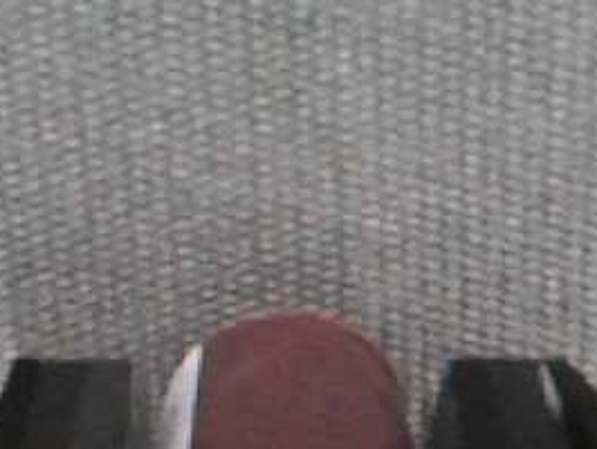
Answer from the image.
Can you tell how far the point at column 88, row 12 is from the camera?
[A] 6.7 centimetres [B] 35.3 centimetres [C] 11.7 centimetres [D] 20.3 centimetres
C
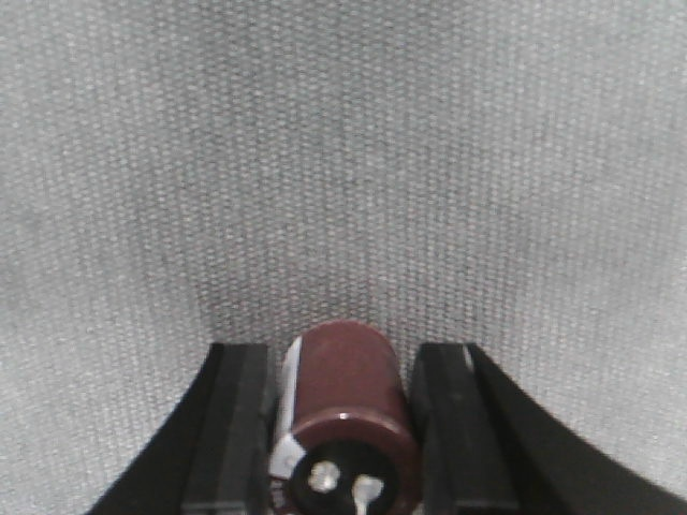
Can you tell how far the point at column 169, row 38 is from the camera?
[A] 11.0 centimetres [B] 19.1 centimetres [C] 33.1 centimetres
A
